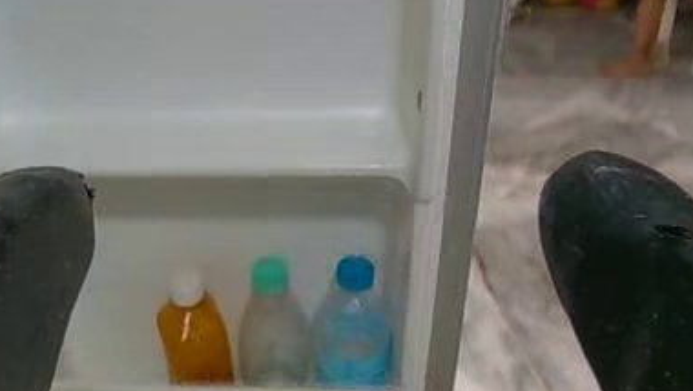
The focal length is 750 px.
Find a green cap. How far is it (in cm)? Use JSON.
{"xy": [270, 274], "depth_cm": 59.1}
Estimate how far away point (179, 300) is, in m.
0.612
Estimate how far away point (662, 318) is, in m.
0.074
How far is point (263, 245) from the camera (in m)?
0.607
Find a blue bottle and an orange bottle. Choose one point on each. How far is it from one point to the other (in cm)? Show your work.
Blue bottle: at (354, 327), depth ~ 59.4 cm
Orange bottle: at (196, 346), depth ~ 62.2 cm
Gap across the image ~ 13.1 cm
Depth gap = 62.2 - 59.4 = 2.8 cm
Total distance = sqrt(gap across the image**2 + depth gap**2) = sqrt(13.1**2 + 2.8**2) = 13.4 cm
